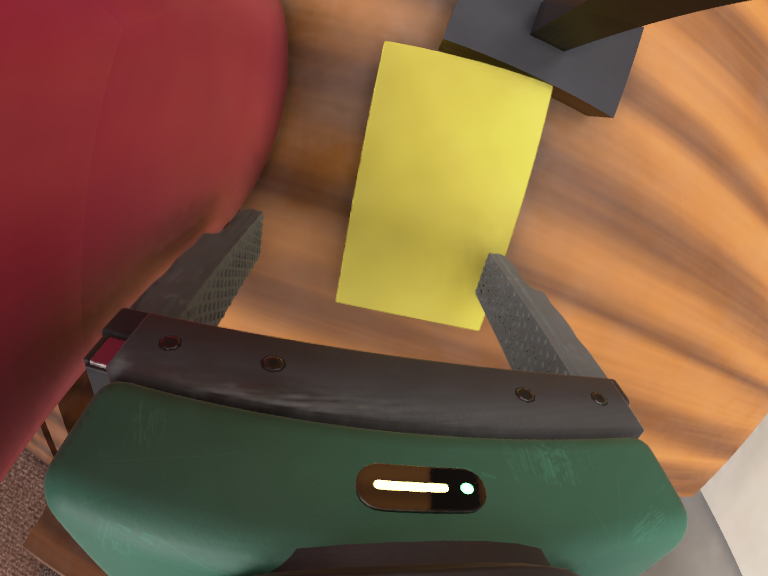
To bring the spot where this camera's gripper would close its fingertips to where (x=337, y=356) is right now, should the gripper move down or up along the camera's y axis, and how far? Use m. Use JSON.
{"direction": "down", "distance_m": 0.030}

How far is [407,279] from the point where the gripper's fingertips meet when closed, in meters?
0.04

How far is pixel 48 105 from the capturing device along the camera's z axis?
0.04 meters

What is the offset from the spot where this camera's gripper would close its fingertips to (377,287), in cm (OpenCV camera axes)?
(0.1, 1.6, 3.9)

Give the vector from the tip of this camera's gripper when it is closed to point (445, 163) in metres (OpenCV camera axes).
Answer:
(0.036, -0.048, 0.006)

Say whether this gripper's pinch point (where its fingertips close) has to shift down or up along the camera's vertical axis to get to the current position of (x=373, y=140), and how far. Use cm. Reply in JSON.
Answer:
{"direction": "up", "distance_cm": 5.9}

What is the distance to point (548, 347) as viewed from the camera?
0.12m

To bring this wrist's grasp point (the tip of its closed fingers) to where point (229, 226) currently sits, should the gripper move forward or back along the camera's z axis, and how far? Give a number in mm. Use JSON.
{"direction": "back", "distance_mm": 36}

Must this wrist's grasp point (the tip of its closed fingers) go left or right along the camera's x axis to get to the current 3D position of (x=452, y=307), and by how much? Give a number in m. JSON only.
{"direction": "right", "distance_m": 0.045}

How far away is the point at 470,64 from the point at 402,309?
5.62 inches

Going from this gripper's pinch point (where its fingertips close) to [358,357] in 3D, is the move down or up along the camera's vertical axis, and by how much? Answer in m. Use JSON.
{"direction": "down", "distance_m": 0.030}

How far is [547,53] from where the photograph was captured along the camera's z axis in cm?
15.8

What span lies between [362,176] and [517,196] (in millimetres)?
84

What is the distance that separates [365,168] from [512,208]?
0.268 ft

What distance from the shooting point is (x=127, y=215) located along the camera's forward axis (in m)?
0.09

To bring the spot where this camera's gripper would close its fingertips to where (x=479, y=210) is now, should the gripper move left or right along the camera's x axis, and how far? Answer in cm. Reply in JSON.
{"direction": "right", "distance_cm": 5.6}

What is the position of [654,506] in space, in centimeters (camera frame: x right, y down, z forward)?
(4.8, 3.9, 4.9)

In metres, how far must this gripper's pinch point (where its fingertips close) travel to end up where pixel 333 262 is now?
0.07

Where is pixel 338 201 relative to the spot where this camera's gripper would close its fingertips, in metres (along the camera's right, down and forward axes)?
(-0.024, -0.037, 0.051)

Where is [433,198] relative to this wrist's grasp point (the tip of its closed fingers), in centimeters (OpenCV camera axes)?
(3.1, -3.1, 1.4)
